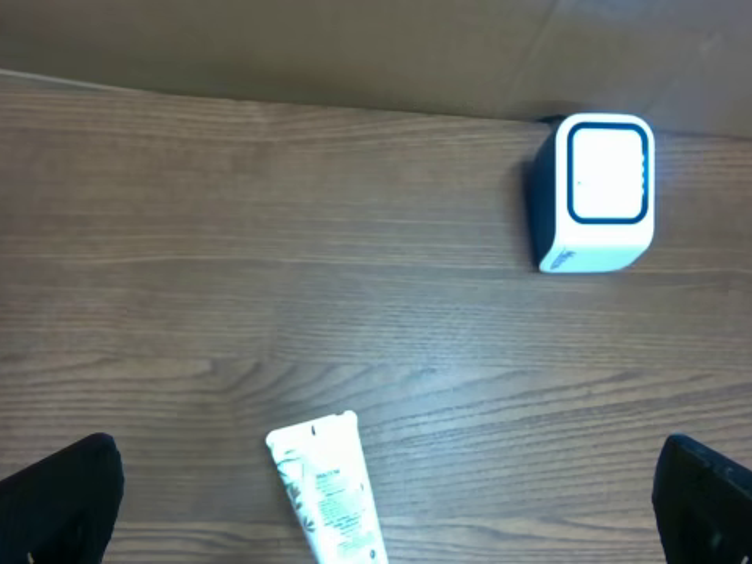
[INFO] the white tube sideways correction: left 48 mm
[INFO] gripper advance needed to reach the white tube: 215 mm
